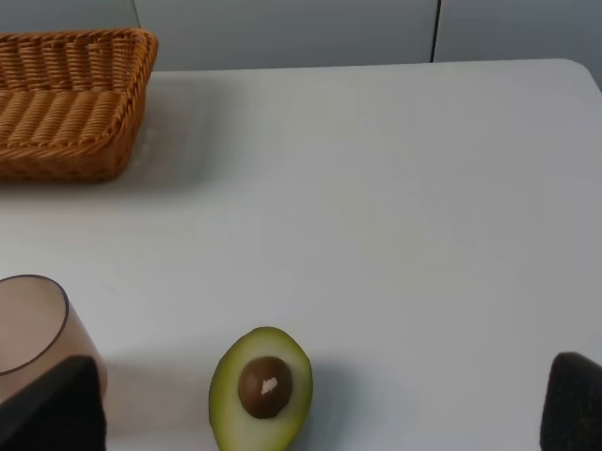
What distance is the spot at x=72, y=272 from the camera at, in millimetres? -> around 471 mm
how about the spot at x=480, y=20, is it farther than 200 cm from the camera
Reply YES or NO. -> NO
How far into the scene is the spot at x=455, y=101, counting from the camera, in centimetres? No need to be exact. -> around 60 cm
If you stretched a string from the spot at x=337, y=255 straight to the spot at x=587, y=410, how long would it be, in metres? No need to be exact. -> around 0.37 m
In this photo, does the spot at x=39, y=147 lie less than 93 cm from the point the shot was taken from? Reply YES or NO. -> YES
